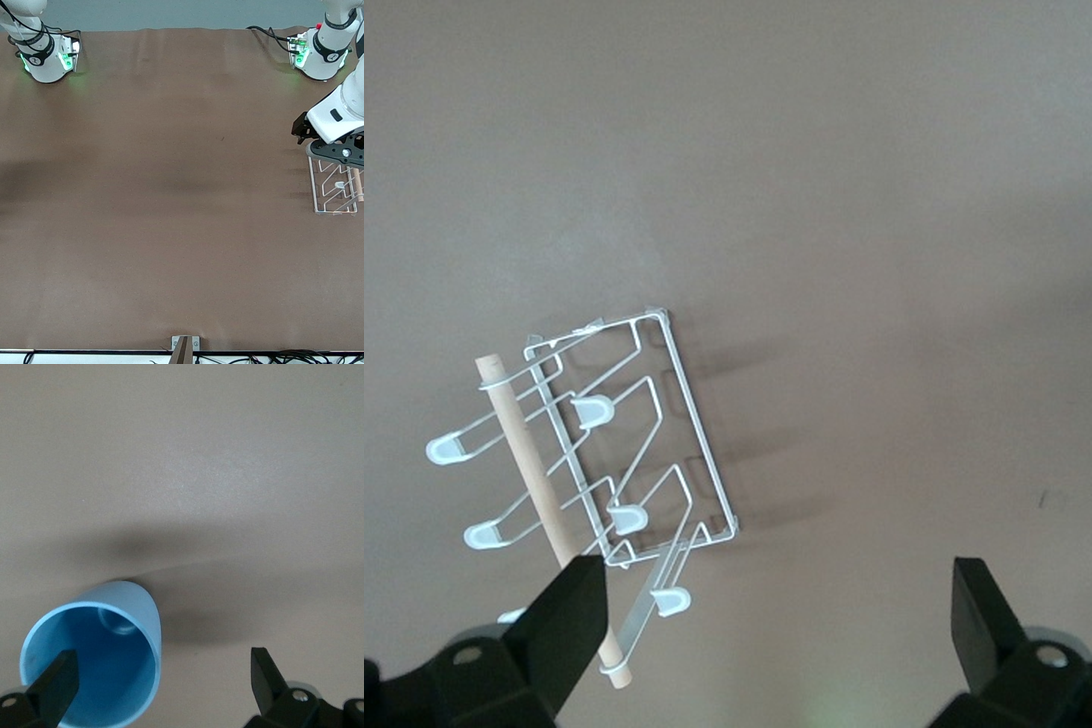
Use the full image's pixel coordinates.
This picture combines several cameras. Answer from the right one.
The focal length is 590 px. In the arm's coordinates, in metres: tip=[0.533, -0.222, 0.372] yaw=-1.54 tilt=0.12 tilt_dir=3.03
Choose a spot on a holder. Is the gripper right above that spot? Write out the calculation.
Holder: at (540, 486)
Going straight down, the gripper lands at: (811, 353)
Error right in the image ≈ -0.173 m
Error up in the image ≈ -0.053 m
Image right, in the arm's axes = (cos(yaw), sin(yaw)) = (cos(-1.54), sin(-1.54)) = (0.031, -1.000)
Image up, in the arm's axes = (-sin(yaw), cos(yaw)) = (1.000, 0.031)
Move = error right × image right + error up × image up = -0.173 × (0.031, -1.000) + (-0.053) × (1.000, 0.031) = (-0.058, 0.171) m
Goal = tip + move = (0.533, -0.222) + (-0.058, 0.171) = (0.475, -0.051) m
Distance to move = √((-0.058)² + 0.171²) = 0.181 m
Lined up (within 0.02 m)? 0.181 ≥ 0.02, so no
